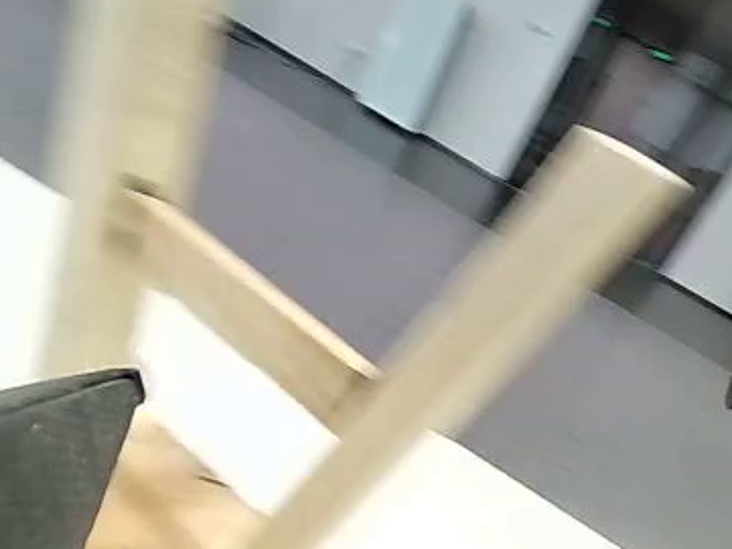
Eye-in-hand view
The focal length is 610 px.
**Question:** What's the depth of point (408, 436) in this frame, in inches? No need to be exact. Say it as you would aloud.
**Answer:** Seven inches

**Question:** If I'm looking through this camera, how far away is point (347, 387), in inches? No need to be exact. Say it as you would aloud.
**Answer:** Seven inches

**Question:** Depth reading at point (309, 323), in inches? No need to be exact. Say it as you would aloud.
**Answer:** Eight inches

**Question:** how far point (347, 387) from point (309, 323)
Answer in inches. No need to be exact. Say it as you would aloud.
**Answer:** One inch

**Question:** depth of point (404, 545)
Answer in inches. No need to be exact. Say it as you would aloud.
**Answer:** Thirteen inches

